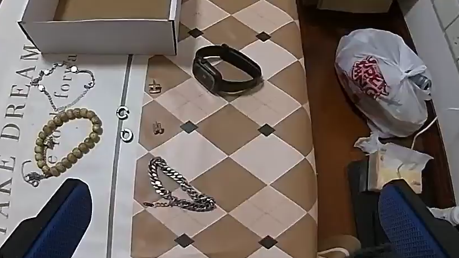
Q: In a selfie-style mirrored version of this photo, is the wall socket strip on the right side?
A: No
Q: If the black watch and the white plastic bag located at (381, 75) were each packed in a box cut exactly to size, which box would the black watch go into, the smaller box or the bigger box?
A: The smaller box
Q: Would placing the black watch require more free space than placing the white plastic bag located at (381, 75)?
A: No
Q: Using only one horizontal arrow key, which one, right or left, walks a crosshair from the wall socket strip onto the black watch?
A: Left
